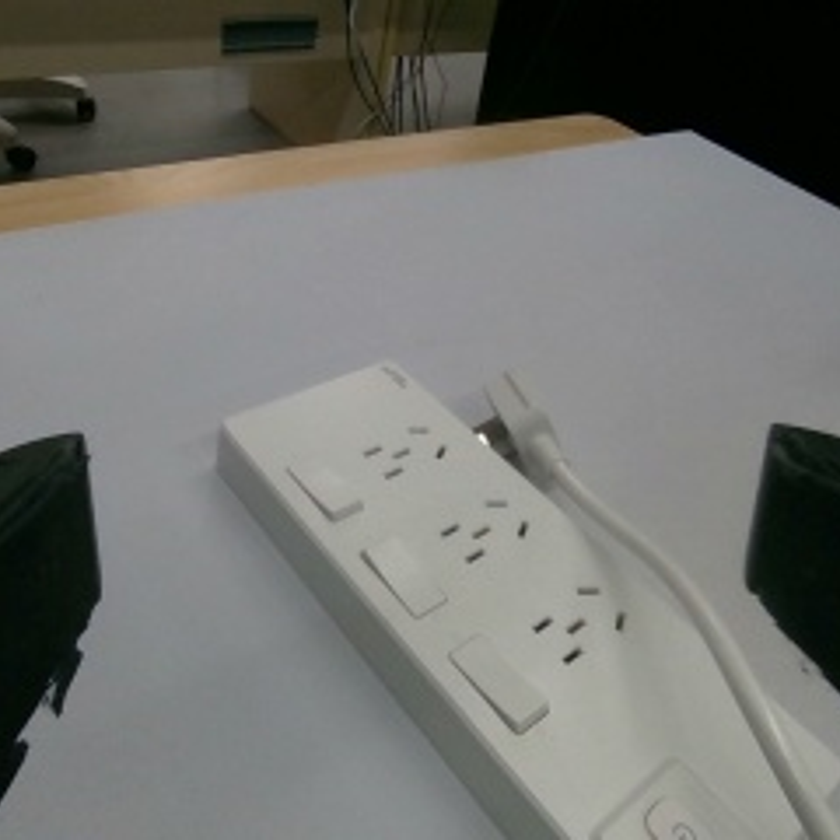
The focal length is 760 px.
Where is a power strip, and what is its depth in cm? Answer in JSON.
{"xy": [537, 656], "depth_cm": 22.7}
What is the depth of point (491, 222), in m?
0.497
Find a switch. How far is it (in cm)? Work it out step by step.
Position in the image: (519, 705)
Endpoints: (462, 648), (536, 722)
Span in pixels = sqrt((536 - 462)^2 + (722 - 648)^2) = 105 px
Real span ≈ 2.8 cm
Distance = focal length * real span / span in pixels = 760 * 2.8 / 105 = 20.3 cm
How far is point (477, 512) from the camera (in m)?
0.267
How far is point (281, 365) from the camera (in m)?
0.354
